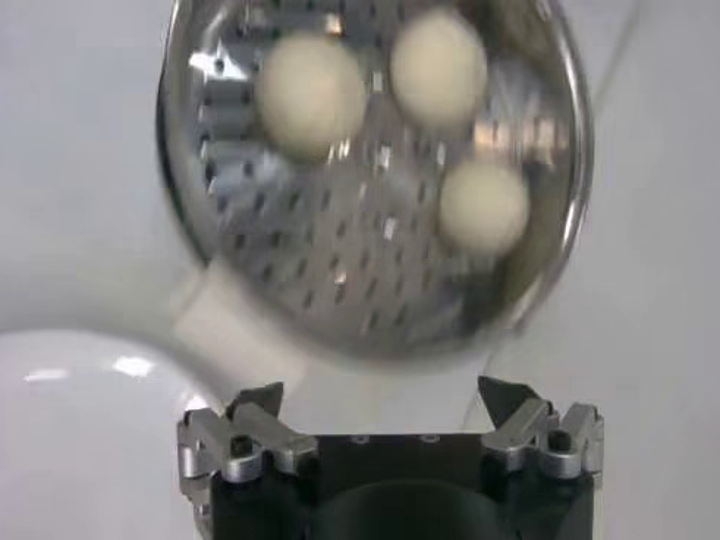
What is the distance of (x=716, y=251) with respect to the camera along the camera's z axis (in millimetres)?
519

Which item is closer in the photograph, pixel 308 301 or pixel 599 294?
pixel 308 301

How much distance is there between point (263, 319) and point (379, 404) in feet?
0.81

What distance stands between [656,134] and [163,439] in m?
0.63

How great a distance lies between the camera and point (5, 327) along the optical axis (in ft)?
1.28

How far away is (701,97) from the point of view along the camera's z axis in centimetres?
55.2

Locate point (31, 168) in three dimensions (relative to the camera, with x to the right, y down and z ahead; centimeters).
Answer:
(-27.1, -8.4, 39.7)

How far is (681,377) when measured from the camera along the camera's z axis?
0.51 m

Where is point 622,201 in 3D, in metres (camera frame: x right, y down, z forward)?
(0.303, -0.079, 0.556)

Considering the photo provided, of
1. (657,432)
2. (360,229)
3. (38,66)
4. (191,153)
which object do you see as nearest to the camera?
(191,153)

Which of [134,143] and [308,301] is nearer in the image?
[308,301]

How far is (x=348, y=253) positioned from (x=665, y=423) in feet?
1.31

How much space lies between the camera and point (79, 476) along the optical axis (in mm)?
406

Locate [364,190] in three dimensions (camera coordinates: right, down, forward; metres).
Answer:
(0.003, -0.057, 0.346)

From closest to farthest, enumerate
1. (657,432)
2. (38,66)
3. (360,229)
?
(360,229), (38,66), (657,432)

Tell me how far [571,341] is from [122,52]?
0.52 m

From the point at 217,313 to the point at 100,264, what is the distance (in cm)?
16.6

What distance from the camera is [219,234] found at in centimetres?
30.9

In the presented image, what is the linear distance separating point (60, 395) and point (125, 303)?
9.0 cm

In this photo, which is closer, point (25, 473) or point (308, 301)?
point (308, 301)

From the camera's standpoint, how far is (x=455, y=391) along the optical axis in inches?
22.07

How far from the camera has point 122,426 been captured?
0.42 m

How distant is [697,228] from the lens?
51.5 cm
